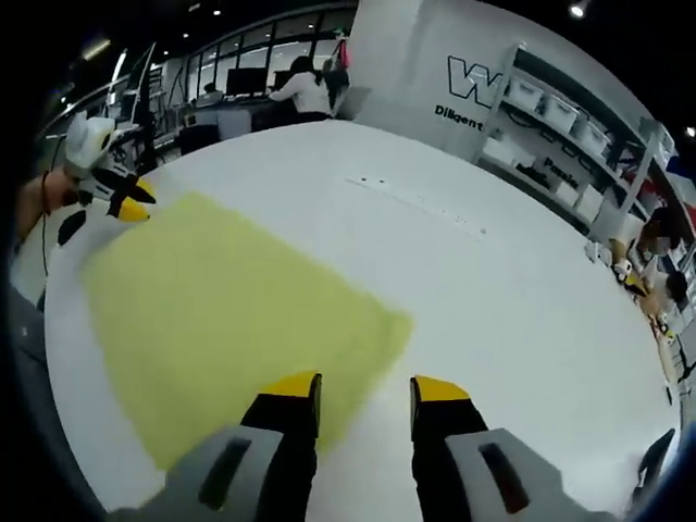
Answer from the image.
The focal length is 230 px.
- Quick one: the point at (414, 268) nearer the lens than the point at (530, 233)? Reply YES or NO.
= YES.
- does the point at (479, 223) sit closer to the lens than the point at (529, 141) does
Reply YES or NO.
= YES.
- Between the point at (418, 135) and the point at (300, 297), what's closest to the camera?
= point at (300, 297)
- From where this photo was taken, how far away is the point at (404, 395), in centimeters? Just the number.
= 14.7
